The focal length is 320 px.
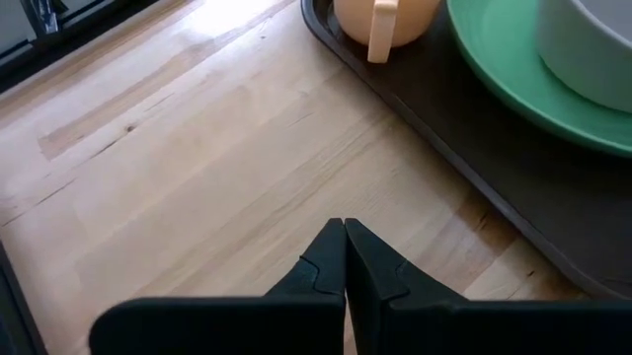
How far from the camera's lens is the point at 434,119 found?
23.9cm

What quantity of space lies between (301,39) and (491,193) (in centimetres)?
19.7

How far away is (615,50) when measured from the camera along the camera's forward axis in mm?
178

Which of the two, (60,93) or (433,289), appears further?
(60,93)

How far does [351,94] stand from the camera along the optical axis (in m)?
0.26

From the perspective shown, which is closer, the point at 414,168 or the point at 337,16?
the point at 414,168

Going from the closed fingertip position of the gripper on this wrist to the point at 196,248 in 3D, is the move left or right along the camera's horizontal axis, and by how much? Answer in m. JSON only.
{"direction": "left", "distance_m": 0.093}

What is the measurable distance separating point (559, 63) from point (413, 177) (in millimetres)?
131

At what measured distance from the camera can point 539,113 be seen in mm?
196

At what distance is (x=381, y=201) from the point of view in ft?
0.73

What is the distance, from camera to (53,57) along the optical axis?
0.28 metres

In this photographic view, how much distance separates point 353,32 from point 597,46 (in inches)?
6.23

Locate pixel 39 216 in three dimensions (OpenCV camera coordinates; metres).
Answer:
(-0.202, 0.027, 0.229)

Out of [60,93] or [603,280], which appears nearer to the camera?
[603,280]

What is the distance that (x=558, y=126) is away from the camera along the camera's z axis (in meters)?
0.20

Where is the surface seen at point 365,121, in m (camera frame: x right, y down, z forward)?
(0.036, -0.045, 0.246)

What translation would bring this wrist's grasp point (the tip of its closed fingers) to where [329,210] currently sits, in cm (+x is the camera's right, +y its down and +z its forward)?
(-0.3, 0.2, 11.1)

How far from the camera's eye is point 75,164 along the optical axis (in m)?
0.24

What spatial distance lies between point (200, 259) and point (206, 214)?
3.1 centimetres

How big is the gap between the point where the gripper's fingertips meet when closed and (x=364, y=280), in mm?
37

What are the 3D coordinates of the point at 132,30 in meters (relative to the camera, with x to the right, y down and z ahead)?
(-0.173, -0.140, 0.295)

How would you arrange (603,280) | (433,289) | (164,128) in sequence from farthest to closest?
(164,128) > (603,280) > (433,289)

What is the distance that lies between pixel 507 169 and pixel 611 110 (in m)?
0.09

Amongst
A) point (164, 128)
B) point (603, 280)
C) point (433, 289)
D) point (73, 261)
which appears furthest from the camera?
point (164, 128)

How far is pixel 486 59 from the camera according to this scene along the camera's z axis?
9.83 inches

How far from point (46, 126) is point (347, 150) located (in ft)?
0.80

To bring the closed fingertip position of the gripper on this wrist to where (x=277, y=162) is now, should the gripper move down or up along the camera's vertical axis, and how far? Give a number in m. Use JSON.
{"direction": "up", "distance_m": 0.032}
